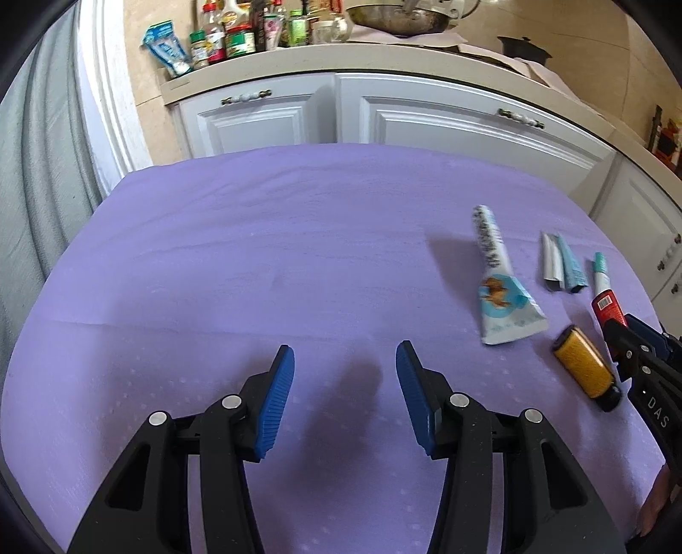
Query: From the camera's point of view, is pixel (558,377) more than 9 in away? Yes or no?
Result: No
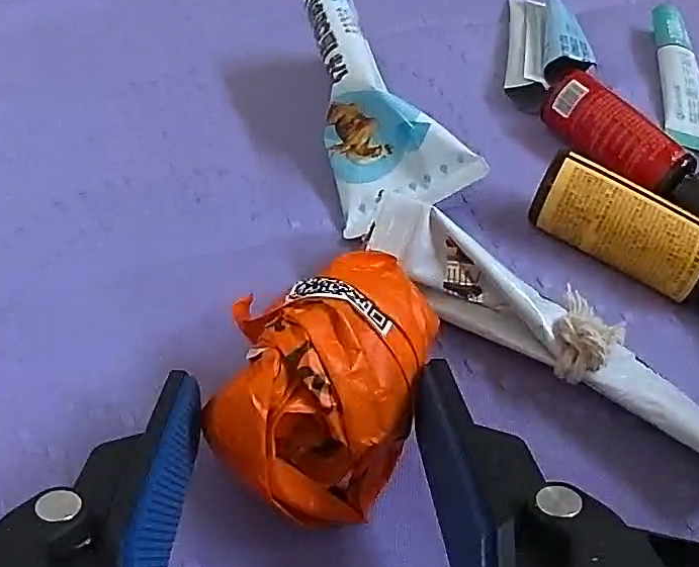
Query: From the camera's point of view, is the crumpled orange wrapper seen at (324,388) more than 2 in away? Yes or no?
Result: Yes
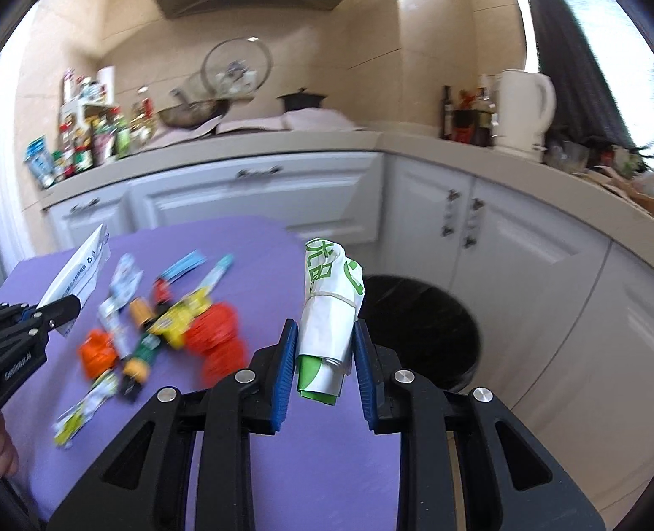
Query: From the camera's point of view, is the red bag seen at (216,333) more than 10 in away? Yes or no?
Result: No
